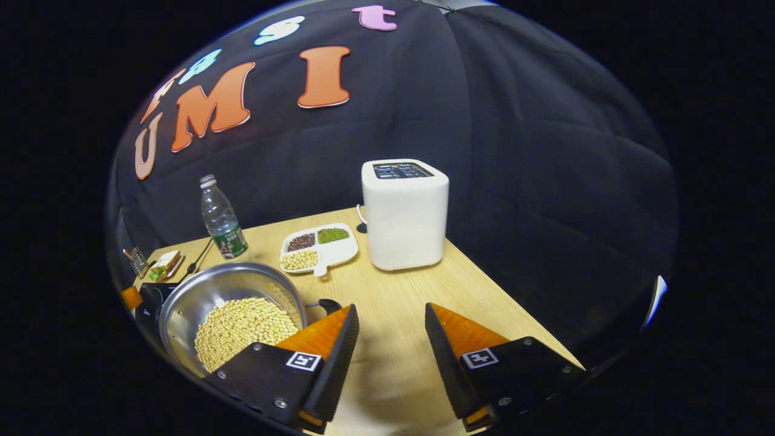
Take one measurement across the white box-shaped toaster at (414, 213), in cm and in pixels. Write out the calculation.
Real size ~ 11.6 cm
Edge pixels: (365, 217), (447, 211)
Size in pixels = sqrt((447 - 365)**2 + (217 - 211)**2) = 82 px
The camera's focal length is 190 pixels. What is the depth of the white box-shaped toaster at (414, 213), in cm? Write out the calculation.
Depth = focal length * real size / size in pixels = 190 * 11.6 / 82 = 26.9 cm
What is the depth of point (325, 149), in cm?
57.1
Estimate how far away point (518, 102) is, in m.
0.413
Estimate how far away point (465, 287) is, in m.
0.259
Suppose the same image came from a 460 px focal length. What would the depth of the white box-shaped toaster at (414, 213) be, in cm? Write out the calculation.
Depth = focal length * real size / size in pixels = 460 * 11.6 / 82 = 65.1 cm
